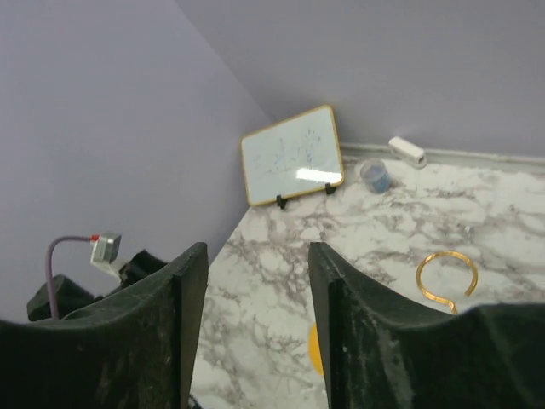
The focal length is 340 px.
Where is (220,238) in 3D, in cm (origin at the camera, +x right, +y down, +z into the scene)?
(-16.2, 9.8, 102.3)

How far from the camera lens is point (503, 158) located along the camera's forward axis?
66.0 centimetres

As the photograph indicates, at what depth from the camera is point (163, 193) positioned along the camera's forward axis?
0.877 meters

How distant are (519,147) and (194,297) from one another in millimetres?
738

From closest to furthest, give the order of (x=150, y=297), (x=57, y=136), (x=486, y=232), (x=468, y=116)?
(x=150, y=297)
(x=486, y=232)
(x=468, y=116)
(x=57, y=136)

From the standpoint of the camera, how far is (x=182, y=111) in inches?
34.44

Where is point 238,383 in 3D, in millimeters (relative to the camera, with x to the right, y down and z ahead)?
(-75, 369, 692)

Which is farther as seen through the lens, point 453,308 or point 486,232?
point 486,232

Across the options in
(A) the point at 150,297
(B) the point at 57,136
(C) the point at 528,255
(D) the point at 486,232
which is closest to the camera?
(A) the point at 150,297

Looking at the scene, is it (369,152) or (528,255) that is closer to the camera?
(528,255)

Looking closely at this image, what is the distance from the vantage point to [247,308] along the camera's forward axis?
31.31 inches

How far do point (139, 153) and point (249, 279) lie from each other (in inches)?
16.30

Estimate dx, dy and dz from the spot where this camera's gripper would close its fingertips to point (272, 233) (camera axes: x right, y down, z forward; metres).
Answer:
(0.004, 0.054, 0.750)

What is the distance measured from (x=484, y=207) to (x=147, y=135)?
757mm

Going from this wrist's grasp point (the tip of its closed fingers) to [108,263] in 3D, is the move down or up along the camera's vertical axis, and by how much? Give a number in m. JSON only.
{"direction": "down", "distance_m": 0.067}

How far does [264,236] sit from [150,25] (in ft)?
1.927

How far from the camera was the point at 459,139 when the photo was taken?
2.323 feet

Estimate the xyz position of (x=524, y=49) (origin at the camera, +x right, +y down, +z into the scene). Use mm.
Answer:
(370, -231, 490)

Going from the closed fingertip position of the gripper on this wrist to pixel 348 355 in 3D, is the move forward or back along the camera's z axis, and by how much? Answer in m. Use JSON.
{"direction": "back", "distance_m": 0.068}

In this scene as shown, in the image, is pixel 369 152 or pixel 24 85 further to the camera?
pixel 369 152

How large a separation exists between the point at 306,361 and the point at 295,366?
2.3cm

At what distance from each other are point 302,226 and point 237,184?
0.280m

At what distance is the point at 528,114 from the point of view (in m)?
0.572

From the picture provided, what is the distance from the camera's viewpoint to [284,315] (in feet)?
2.388

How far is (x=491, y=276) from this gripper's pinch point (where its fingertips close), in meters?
0.552

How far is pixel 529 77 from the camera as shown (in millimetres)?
518

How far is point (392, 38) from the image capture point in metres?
0.592
